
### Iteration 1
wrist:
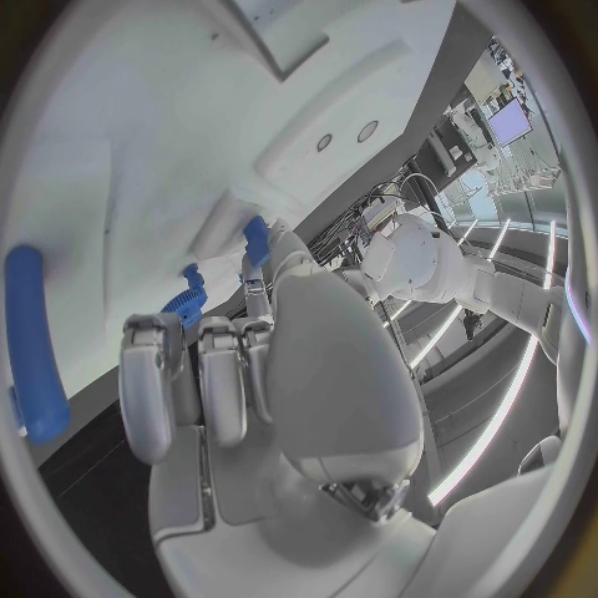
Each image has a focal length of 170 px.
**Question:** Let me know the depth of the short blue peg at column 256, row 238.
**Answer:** 0.128m

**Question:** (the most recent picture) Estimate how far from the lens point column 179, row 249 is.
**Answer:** 0.098m

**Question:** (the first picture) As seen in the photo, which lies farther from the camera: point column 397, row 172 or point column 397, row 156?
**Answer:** Point column 397, row 172


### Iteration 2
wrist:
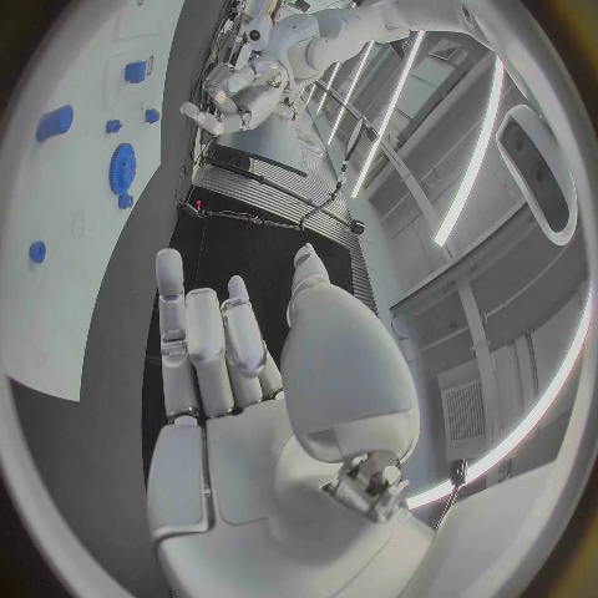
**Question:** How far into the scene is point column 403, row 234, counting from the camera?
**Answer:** 2.511m


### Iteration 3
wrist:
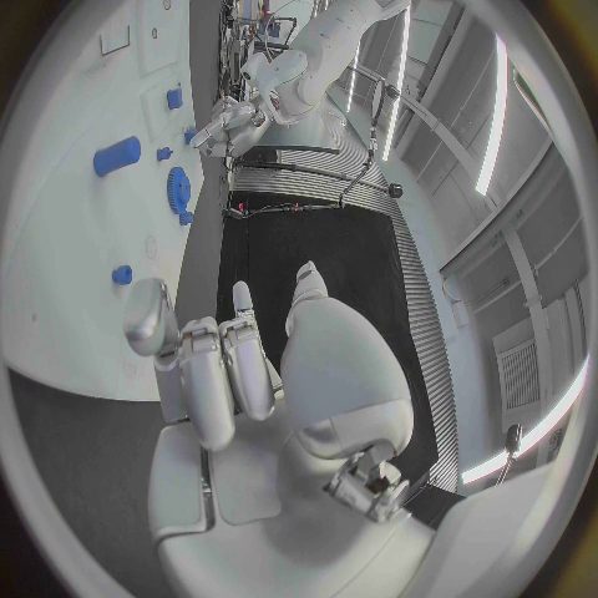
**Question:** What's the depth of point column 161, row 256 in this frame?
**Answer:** 0.194m

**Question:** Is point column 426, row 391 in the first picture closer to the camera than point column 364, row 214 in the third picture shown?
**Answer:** No

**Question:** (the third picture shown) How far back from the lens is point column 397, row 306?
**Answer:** 1.192m

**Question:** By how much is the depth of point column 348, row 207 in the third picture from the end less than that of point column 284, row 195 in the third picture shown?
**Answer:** 0.658m

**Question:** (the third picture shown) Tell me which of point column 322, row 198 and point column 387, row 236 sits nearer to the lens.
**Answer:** Point column 322, row 198

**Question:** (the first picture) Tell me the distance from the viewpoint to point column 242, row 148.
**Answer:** 0.069m

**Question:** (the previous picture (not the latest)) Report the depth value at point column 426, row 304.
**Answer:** 1.995m

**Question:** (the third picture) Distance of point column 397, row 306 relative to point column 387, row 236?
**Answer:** 0.558m

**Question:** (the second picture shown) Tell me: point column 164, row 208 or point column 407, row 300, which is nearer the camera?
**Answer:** Point column 164, row 208

